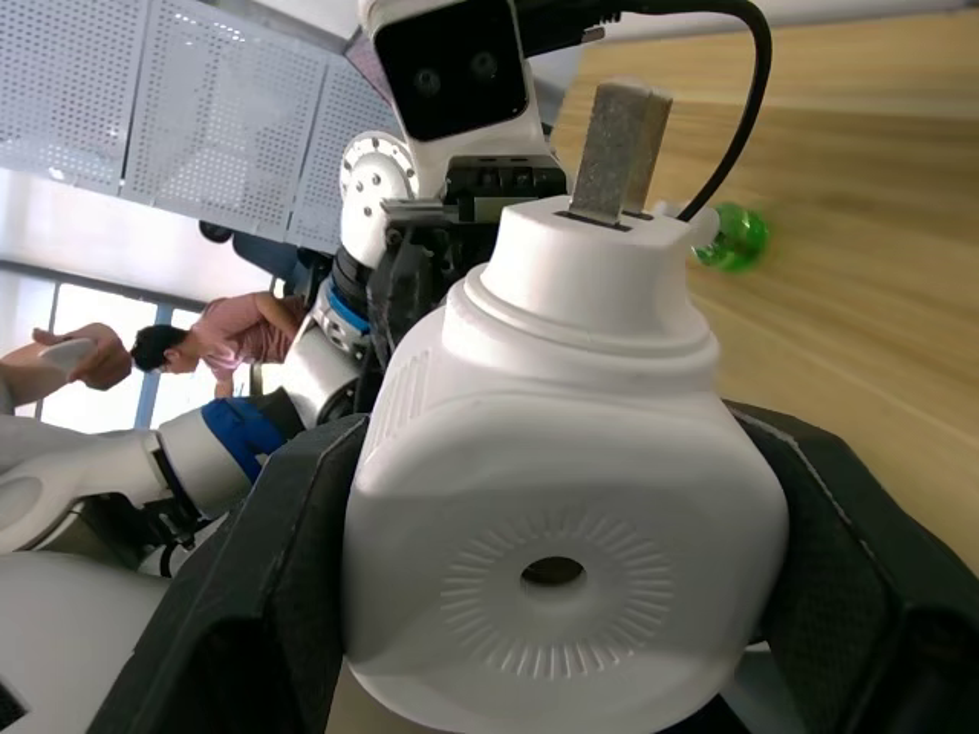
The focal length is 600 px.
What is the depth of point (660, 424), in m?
0.068
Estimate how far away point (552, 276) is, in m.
0.070
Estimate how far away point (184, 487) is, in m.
0.338
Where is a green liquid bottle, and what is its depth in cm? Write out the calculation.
Location: (739, 245)
Edge pixels: (720, 270), (749, 209)
Apparent size = sqrt((749 - 720)^2 + (270 - 209)^2) = 68 px
Physical size ≈ 4.6 cm
Distance = focal length * physical size / apparent size = 600 * 4.6 / 68 = 40.6 cm
